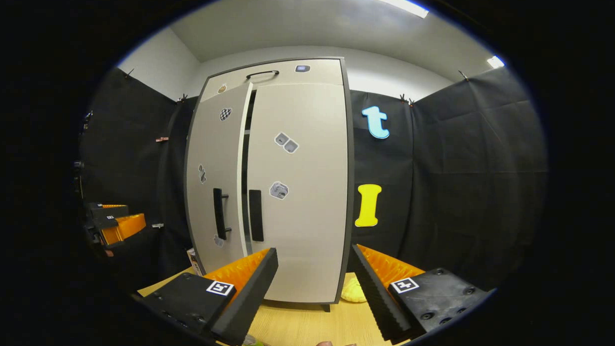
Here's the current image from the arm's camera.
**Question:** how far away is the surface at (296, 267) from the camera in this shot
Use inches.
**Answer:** 14.5 in

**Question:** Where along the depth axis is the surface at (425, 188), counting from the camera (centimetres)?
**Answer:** 86.6 cm

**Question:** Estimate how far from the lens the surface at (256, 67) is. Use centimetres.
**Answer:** 44.2 cm

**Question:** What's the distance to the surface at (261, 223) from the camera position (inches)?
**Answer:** 13.8 in

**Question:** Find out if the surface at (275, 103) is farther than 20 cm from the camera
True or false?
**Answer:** true

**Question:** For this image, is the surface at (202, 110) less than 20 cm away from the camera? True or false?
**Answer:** false

